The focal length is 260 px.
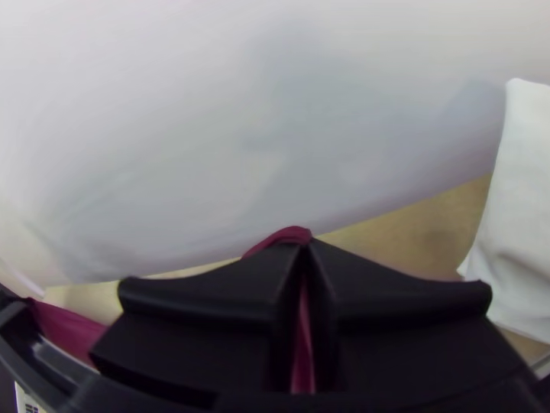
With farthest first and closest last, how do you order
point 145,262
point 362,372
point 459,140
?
point 145,262 > point 459,140 > point 362,372

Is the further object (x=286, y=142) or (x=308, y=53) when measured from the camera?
(x=286, y=142)

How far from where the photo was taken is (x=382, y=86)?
22.1 cm

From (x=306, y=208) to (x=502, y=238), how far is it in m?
0.271

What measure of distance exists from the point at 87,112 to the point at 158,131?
0.300 feet

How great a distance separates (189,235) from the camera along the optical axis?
1.313 feet

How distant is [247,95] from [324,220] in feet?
0.722

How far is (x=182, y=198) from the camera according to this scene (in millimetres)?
334

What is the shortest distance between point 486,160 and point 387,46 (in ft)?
0.850

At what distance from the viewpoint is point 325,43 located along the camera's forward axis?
7.41 inches

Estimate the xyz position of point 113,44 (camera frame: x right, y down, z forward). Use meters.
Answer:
(-0.152, -0.136, 0.169)

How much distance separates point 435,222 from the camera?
203 mm

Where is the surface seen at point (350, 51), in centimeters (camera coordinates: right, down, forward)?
(6.3, -13.4, 19.3)

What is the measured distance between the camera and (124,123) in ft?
0.779

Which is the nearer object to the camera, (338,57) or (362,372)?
(362,372)

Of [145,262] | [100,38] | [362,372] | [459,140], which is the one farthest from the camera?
[145,262]

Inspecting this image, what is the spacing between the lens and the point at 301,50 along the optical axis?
0.632ft

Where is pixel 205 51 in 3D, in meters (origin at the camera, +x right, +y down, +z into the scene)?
(-0.063, -0.128, 0.189)

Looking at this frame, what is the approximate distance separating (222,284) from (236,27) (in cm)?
20.1

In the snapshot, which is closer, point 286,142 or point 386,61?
point 386,61

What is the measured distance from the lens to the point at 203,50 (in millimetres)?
188

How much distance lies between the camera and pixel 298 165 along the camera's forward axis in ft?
0.980

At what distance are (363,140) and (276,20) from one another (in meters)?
0.161
